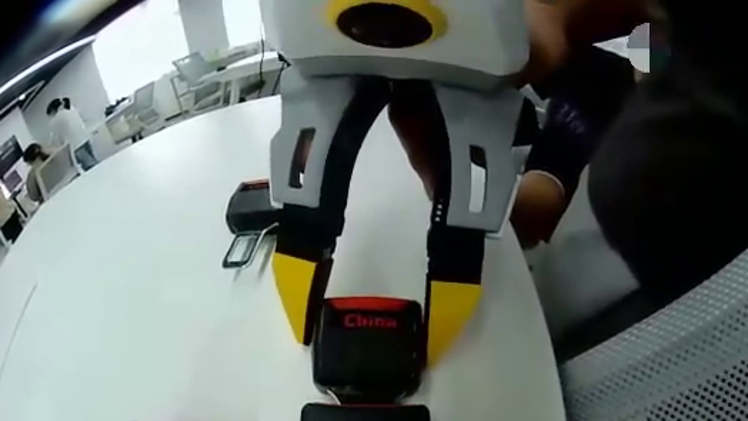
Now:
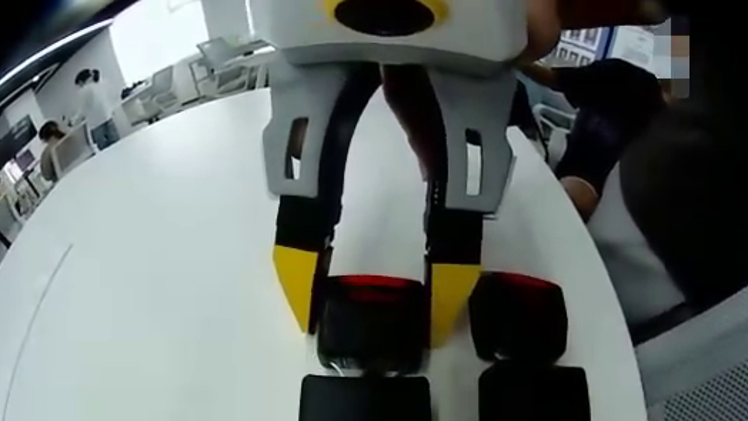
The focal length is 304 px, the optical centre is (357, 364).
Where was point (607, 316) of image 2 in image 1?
[523, 326]
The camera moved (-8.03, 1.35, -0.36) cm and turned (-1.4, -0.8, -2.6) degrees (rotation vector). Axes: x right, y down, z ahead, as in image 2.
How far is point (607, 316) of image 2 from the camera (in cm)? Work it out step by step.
Same point in image 1: (523, 326)
Lens distortion: too large to triangulate
Depth by eye ≈ 16.7 cm
